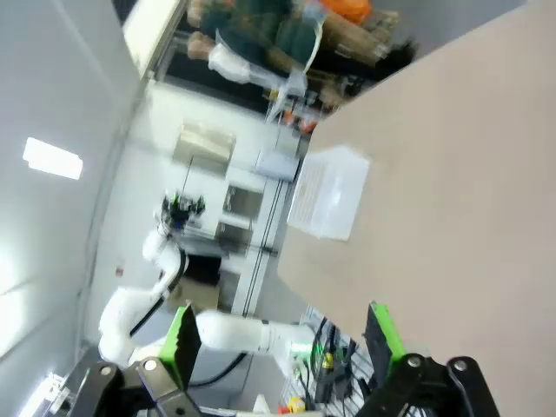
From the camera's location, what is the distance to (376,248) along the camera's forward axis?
0.59 metres

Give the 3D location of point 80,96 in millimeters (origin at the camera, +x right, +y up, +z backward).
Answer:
(-1620, 990, -2066)

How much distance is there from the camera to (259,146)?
4.08 meters

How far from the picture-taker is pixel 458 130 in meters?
0.43

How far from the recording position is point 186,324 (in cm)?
12.4

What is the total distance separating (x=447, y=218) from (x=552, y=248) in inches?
7.32

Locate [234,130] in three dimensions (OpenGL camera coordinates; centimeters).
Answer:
(-59.5, 114.6, -397.8)

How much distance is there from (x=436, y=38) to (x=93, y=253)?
13.443ft

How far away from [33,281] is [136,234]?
168.2 centimetres

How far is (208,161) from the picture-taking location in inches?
152.76

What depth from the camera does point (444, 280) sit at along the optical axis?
1.310 ft

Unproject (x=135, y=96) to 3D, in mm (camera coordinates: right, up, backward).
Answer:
(-1786, 1504, -3414)

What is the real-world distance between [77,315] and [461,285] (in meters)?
4.11

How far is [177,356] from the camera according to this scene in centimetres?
10.4

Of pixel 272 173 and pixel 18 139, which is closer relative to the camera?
pixel 18 139

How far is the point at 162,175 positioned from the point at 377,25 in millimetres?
3021

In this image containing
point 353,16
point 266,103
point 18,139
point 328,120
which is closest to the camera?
point 328,120

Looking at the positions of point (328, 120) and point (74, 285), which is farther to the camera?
point (74, 285)

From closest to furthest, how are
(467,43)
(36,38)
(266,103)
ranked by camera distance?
(467,43), (36,38), (266,103)

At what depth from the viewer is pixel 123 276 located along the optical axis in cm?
360.6

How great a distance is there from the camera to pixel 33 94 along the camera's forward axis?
142.2cm

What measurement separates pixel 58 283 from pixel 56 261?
0.28m

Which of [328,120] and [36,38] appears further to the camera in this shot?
[36,38]
